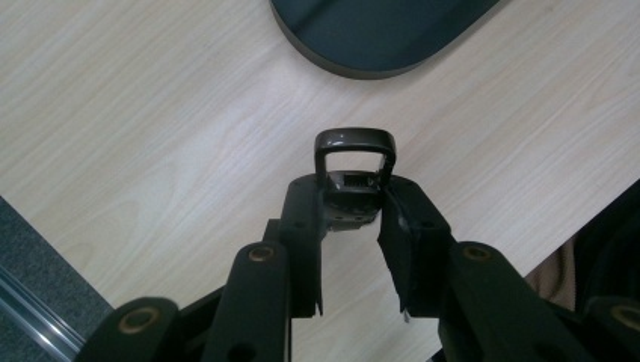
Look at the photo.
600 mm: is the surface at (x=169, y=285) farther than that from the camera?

Nope.

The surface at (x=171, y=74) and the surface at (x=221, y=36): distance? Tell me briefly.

From the surface at (x=171, y=74) to the surface at (x=221, y=36) it is 46 mm.

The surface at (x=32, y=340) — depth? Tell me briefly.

In camera coordinates, the surface at (x=32, y=340) has a depth of 943 mm.

